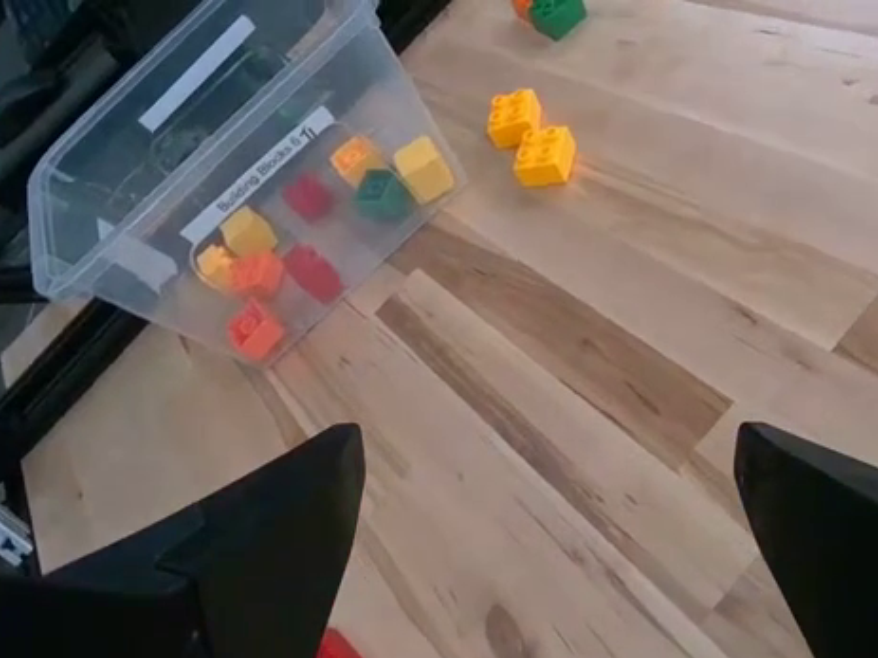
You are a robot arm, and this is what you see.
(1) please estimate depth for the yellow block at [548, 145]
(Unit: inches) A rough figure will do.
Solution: roughly 16 in
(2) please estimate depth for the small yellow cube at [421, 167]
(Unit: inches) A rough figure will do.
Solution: roughly 16 in
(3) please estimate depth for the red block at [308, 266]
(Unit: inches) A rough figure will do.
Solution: roughly 16 in
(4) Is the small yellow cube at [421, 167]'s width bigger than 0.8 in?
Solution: yes
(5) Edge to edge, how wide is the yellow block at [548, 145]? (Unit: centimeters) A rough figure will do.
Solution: roughly 4 cm
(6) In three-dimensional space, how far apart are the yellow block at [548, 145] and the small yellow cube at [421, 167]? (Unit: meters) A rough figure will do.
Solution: roughly 0.09 m
